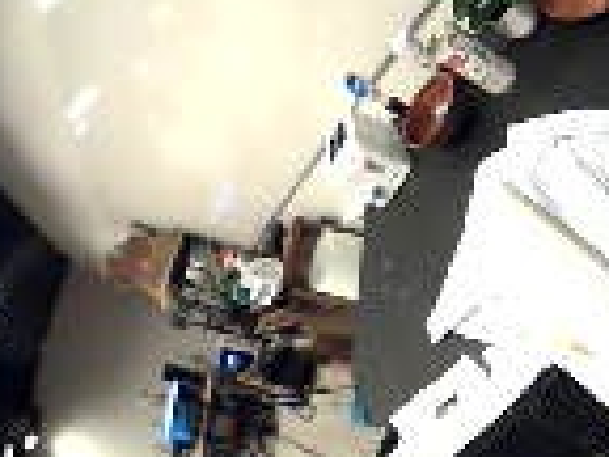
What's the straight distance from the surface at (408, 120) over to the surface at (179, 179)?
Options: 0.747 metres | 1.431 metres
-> 1.431 metres
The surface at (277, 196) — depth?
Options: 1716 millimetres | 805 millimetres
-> 1716 millimetres
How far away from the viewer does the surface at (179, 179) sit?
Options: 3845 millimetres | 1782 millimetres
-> 1782 millimetres
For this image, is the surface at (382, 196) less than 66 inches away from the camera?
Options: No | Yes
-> Yes
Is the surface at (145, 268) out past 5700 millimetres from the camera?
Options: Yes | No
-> No
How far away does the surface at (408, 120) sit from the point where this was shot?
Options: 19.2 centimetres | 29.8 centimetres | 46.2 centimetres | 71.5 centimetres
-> 71.5 centimetres
